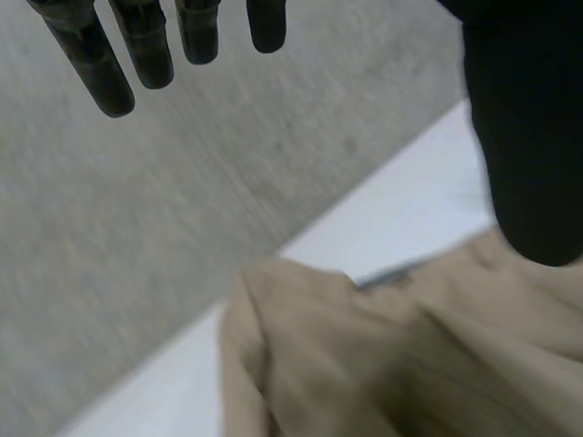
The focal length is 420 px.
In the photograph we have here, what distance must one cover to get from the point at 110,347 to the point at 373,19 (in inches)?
28.81

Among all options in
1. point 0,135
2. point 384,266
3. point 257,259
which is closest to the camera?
point 384,266

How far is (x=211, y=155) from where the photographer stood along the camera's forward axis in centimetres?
70.0

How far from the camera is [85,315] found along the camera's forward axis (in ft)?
2.16

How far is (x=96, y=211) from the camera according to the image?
649 millimetres

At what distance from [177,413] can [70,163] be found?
39.7 cm

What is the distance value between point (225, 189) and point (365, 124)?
290 millimetres

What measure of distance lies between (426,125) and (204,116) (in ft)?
1.42

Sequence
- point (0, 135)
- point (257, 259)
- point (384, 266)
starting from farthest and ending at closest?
1. point (257, 259)
2. point (0, 135)
3. point (384, 266)

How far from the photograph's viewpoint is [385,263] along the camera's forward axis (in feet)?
1.60

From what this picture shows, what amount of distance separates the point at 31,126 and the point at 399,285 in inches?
22.10

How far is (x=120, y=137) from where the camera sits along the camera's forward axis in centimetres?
65.0

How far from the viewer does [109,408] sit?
24.83 inches

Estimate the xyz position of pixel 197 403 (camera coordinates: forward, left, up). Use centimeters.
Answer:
(48.3, 10.7, -21.1)

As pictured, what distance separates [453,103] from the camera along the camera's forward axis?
846 millimetres

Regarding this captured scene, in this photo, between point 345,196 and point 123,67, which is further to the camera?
point 345,196

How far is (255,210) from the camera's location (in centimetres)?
73.5

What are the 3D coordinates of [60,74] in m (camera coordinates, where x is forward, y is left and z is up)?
(0.613, 0.343, 0.214)

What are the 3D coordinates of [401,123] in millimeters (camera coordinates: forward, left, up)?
(812, -211, 183)

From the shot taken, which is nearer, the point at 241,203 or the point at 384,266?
the point at 384,266

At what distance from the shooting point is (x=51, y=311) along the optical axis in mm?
642

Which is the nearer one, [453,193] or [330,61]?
[453,193]

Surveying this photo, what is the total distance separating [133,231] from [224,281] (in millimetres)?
173
